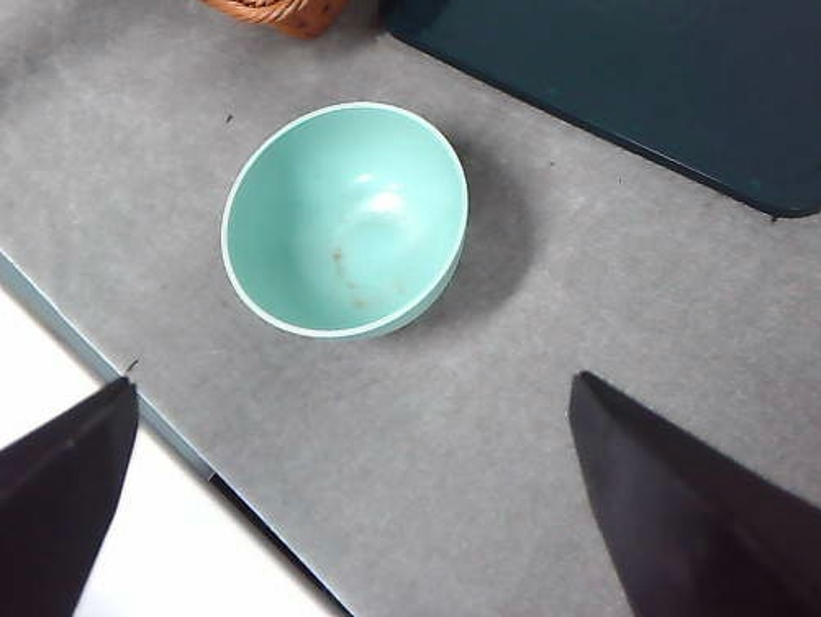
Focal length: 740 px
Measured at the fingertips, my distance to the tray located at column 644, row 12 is 34.4cm.
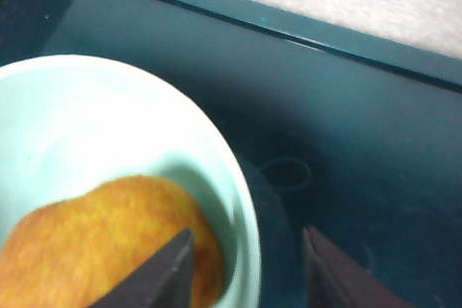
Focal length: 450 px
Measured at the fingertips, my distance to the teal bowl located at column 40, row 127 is 9.0cm.
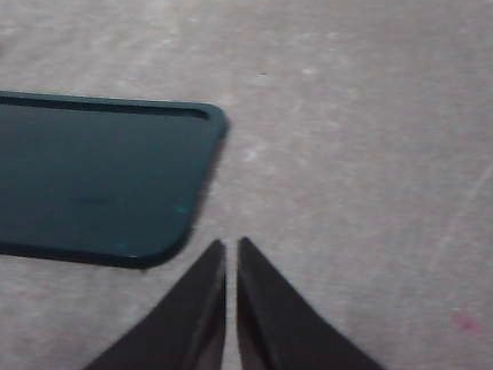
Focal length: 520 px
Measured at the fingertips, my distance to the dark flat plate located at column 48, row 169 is 25.3cm.
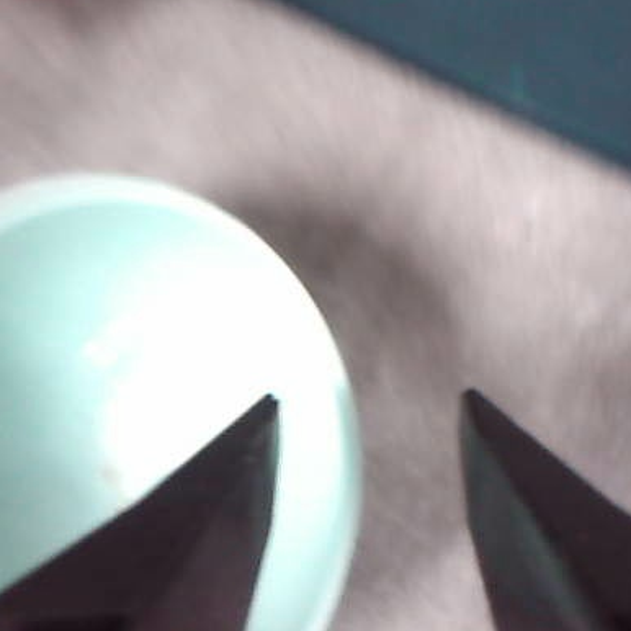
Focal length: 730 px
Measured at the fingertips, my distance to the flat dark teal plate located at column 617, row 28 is 13.6cm.
